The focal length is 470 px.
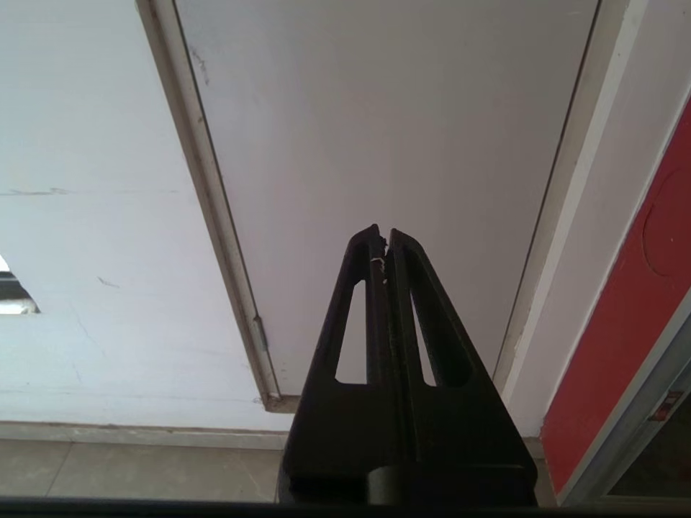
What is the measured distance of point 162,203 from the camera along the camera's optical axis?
739mm

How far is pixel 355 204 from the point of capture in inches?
29.88

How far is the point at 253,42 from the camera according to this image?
59.9 centimetres

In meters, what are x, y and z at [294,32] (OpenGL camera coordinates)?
(-0.065, 0.285, -0.588)

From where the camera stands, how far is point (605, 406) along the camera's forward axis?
789 millimetres

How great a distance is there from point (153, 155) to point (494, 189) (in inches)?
20.27

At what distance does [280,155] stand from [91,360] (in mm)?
700

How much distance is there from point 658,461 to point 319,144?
0.81 meters

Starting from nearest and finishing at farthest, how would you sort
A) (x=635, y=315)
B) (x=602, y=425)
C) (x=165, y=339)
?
1. (x=635, y=315)
2. (x=602, y=425)
3. (x=165, y=339)

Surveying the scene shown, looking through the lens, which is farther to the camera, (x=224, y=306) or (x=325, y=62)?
(x=224, y=306)

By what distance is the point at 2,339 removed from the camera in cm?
101.7

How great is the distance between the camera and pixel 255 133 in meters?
0.68

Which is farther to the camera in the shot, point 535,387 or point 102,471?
point 102,471

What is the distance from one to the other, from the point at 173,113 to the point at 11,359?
81.1 centimetres

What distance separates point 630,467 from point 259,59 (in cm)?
93.2

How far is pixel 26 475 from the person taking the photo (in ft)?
4.04

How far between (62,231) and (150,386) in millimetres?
473

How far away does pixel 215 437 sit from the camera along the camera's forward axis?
1.24 meters

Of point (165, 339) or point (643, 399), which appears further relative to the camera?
point (165, 339)

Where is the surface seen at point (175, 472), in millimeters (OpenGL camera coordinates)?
(-450, -562, -1222)

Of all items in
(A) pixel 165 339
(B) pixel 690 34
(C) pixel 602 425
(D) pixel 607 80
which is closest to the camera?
(B) pixel 690 34

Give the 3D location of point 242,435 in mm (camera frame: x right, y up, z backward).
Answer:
(-271, -463, -1224)

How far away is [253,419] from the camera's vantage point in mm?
1181
